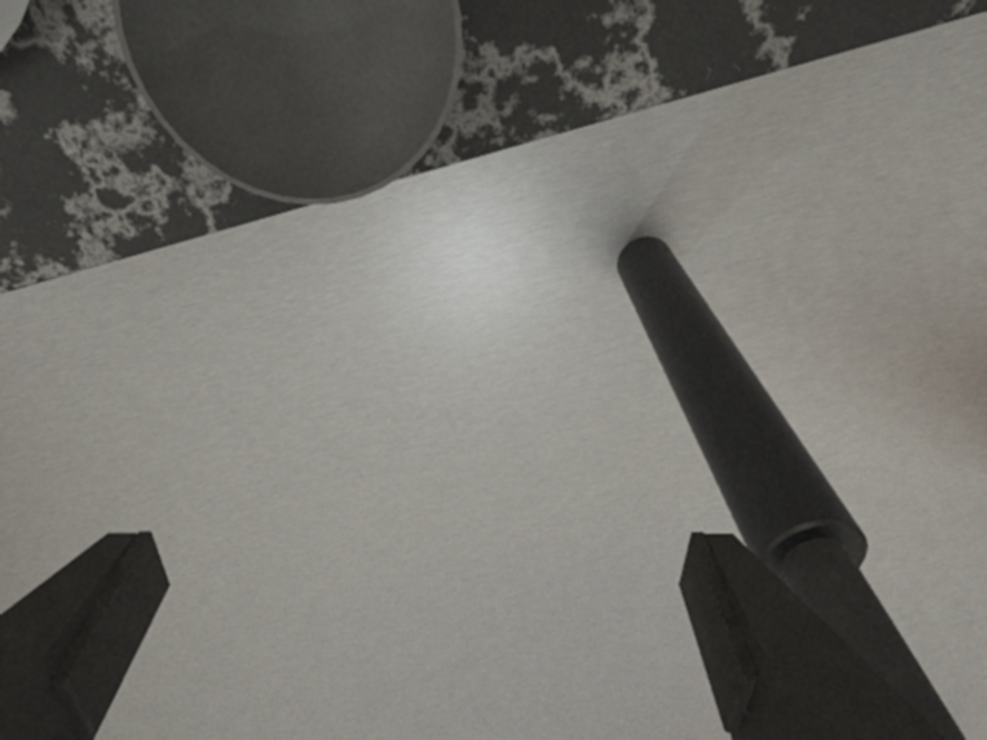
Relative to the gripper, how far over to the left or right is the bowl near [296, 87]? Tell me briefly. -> From here, 8.9 centimetres to the left.
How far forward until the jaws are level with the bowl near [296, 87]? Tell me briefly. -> Estimated 30.1 centimetres.
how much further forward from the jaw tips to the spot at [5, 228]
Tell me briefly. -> Approximately 30.2 centimetres.
